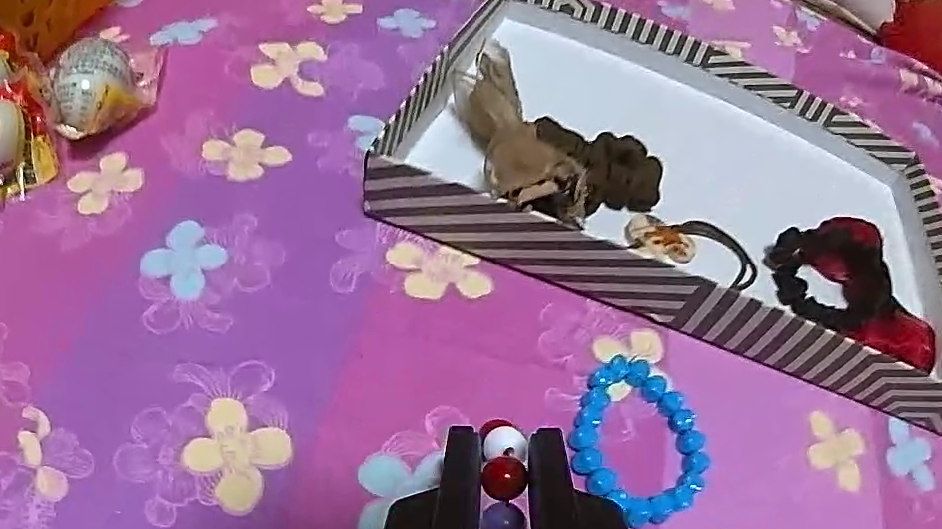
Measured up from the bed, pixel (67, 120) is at 2 cm.
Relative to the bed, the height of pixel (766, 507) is 0 cm.
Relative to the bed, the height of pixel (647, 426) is 0 cm.
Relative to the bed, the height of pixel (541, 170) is 5 cm.
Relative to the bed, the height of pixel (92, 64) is 4 cm.
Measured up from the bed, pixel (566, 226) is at 4 cm.
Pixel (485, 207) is 3 cm above the bed.
